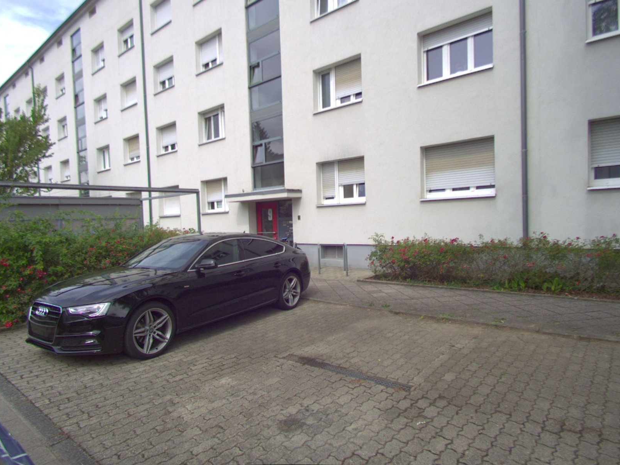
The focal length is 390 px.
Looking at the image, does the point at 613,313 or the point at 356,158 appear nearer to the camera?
the point at 613,313

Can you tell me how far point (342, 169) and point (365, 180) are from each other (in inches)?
34.5

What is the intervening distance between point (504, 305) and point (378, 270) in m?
4.49

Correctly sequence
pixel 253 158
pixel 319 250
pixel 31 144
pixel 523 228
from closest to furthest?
1. pixel 523 228
2. pixel 319 250
3. pixel 253 158
4. pixel 31 144

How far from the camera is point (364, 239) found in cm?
1109

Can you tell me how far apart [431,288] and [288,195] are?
17.9ft

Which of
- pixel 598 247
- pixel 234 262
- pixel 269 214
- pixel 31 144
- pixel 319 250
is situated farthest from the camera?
pixel 31 144

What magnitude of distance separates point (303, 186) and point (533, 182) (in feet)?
20.8

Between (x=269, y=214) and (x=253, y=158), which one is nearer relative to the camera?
(x=253, y=158)

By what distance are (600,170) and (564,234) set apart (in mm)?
1377

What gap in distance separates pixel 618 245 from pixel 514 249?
1667 millimetres

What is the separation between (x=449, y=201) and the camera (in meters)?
9.81

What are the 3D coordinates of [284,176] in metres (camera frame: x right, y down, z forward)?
(-0.86, -1.82, 12.79)

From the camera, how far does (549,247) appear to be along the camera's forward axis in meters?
7.81

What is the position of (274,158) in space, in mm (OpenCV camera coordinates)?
(-1415, -2870, 15349)

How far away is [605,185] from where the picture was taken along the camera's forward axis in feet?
26.0

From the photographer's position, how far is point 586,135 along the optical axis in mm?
7847

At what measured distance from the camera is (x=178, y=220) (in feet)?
55.8

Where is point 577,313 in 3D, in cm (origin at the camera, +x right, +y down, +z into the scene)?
(396, 117, 591)

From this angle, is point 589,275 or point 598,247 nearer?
point 589,275

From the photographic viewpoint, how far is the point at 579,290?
7.29 meters

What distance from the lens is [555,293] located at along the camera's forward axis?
277 inches

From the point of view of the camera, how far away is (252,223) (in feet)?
46.7
